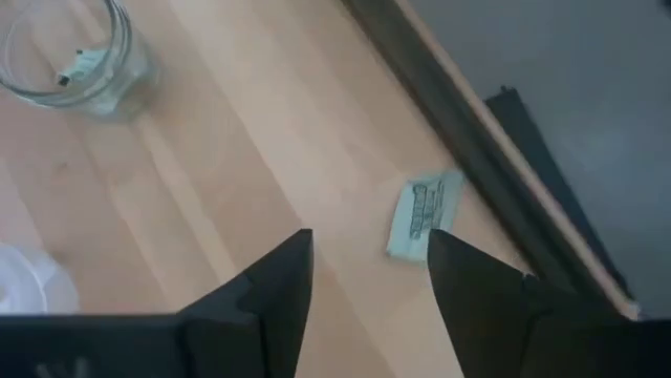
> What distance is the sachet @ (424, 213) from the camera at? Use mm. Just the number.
208
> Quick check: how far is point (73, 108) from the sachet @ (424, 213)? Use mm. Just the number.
214
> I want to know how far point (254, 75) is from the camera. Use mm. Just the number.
219
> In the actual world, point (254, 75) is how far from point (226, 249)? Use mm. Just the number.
111
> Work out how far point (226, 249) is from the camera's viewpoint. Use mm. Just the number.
207
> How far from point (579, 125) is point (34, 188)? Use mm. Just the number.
346
